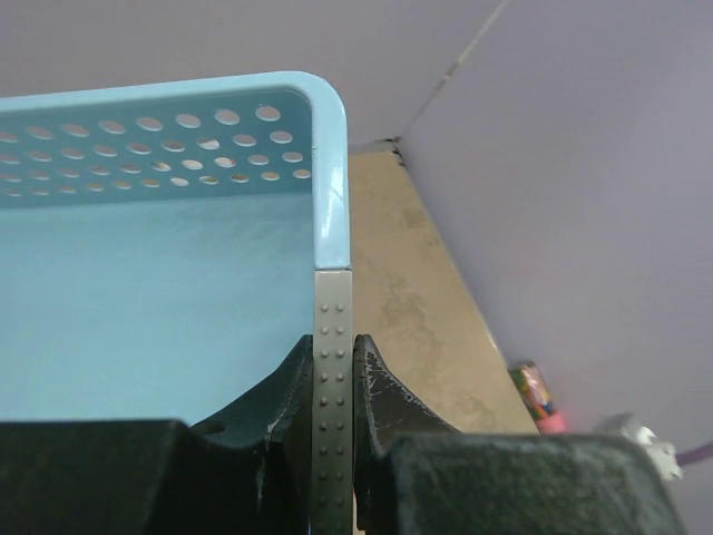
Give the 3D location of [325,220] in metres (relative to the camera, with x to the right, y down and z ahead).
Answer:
(-0.011, -0.015, 0.127)

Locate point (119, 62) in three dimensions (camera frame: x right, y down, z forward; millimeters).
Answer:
(-263, -226, 464)

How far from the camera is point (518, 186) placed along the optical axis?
688mm

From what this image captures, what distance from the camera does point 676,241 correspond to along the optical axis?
1.727 feet

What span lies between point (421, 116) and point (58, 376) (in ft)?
2.501

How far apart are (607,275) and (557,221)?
106mm

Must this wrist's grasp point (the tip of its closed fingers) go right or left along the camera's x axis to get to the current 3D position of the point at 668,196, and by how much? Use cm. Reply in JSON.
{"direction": "right", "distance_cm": 38.3}

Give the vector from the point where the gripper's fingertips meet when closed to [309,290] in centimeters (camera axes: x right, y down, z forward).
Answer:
(-1.6, -1.6, 5.2)

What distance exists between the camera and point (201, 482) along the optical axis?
0.033 meters

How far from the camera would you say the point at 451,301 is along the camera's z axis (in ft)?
2.456

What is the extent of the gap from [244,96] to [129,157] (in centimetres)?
6.9

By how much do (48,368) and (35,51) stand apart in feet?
1.235

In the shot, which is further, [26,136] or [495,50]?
[495,50]

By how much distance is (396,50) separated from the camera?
0.641m

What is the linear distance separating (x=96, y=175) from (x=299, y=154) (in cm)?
9.6

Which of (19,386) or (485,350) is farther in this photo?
(485,350)

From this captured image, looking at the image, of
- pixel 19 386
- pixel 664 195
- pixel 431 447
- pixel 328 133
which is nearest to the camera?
pixel 431 447

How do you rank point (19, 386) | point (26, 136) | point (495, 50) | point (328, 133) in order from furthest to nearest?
point (495, 50) > point (19, 386) > point (26, 136) > point (328, 133)

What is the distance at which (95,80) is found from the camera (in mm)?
471

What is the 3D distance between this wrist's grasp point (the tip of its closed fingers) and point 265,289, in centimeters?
6.7

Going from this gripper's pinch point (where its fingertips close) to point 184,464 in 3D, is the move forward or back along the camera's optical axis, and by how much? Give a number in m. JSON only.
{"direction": "back", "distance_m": 0.116}

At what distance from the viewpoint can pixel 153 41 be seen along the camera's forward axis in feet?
1.508

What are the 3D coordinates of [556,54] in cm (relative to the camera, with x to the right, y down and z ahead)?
(27.0, -30.2, 59.5)

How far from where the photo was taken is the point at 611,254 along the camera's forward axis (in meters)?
0.594

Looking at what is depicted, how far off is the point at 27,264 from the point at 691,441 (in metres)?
0.735

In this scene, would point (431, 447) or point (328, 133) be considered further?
point (328, 133)

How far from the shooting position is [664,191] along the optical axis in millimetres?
525
